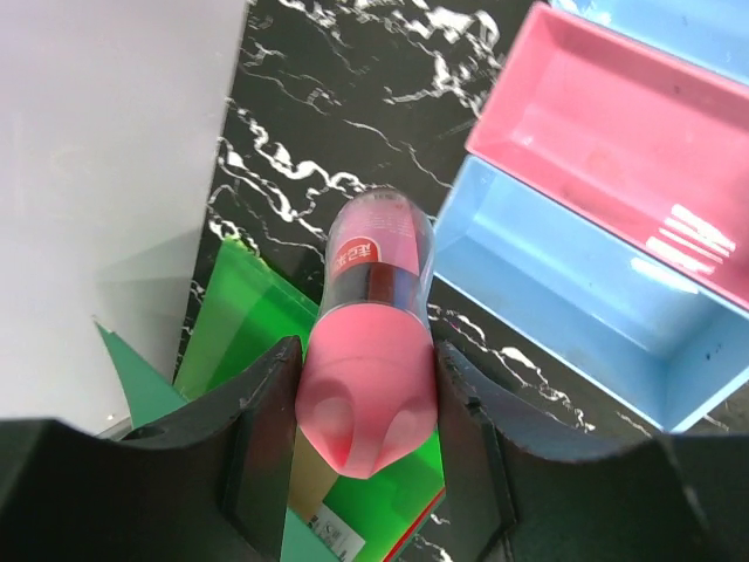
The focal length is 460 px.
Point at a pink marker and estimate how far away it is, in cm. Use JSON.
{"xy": [368, 392], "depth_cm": 11.7}
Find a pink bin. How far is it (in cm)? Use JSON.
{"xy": [627, 134], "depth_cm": 26.2}
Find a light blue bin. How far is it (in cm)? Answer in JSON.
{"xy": [653, 338], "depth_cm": 28.8}
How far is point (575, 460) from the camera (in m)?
0.05
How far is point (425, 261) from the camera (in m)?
0.18
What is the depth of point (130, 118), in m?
0.35
